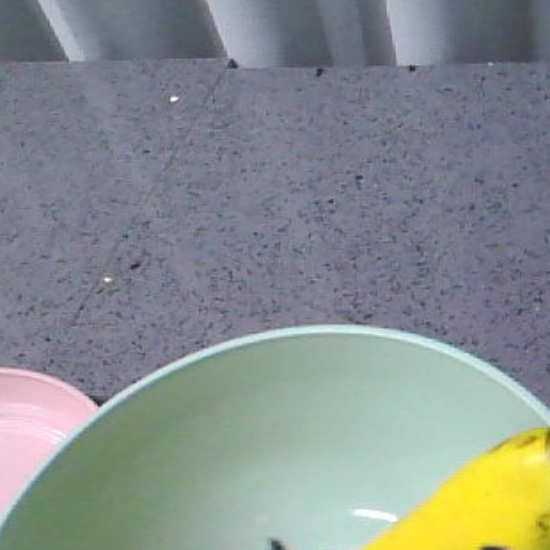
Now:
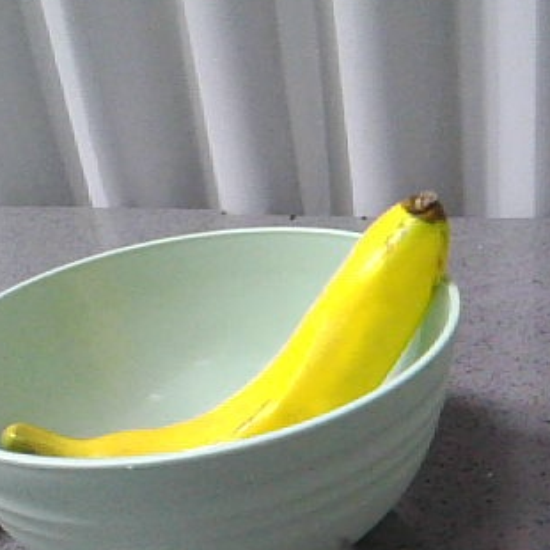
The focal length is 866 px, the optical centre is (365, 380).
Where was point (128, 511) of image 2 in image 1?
out of view
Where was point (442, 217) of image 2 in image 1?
out of view
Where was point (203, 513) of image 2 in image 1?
out of view
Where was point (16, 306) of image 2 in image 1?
[33, 502]
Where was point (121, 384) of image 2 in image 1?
[178, 531]
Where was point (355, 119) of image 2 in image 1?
out of view
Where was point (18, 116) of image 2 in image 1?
out of view
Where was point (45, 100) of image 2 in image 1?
out of view
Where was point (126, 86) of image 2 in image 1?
out of view
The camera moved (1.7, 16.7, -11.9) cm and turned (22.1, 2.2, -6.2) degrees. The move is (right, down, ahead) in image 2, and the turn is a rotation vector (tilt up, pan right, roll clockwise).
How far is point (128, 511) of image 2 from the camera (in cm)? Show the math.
In image 1: out of view, so can't triangulate
Depth by eye ~ 25.0 cm
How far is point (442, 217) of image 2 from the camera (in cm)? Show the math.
In image 1: out of view, so can't triangulate
Depth by eye ~ 32.7 cm
